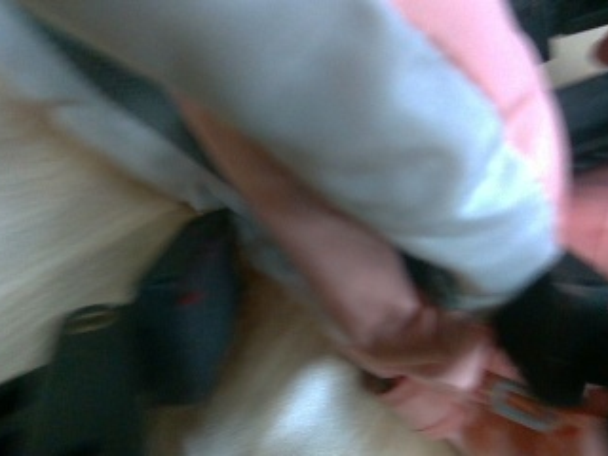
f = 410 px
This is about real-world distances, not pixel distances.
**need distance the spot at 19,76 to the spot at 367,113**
7.1 cm

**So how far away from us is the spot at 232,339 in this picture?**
10.7 cm

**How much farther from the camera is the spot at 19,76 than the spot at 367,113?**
2.8 cm

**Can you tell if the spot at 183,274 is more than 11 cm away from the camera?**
No

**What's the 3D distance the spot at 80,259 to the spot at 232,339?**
4.1 cm

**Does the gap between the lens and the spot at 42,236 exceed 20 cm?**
No

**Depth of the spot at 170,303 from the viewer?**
6.7 cm

